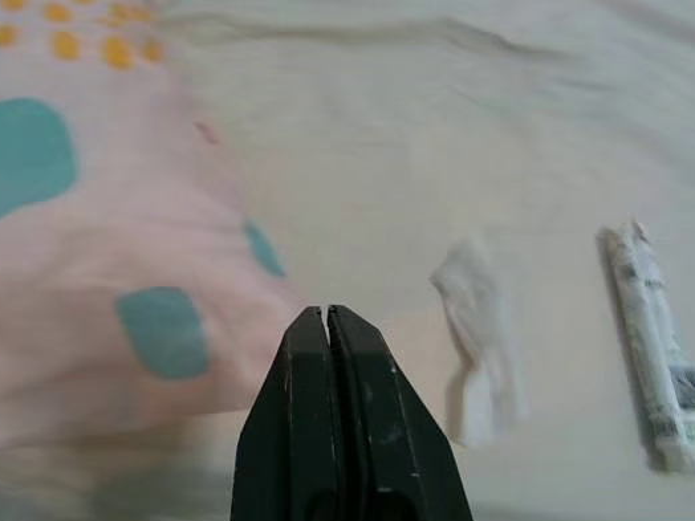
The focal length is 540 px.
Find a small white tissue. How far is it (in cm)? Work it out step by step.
Location: (494, 405)
Endpoints: (465, 242), (493, 439)
Size in pixels = √((493 - 465)² + (439 - 242)²) = 199 px
Physical size ≈ 11.9 cm
Depth = focal length · physical size / size in pixels = 540 · 11.9 / 199 = 32.3 cm
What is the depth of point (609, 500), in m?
0.295
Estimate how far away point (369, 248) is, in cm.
33.6
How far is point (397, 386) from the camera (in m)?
0.081
